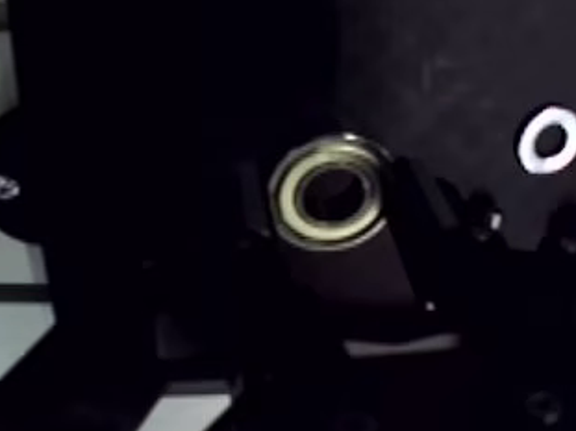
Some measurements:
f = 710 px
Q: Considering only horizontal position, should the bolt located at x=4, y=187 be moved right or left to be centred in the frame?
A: Right
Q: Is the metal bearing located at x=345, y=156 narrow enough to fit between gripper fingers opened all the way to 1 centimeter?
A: No
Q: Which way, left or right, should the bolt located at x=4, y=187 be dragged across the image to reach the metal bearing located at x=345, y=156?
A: Right
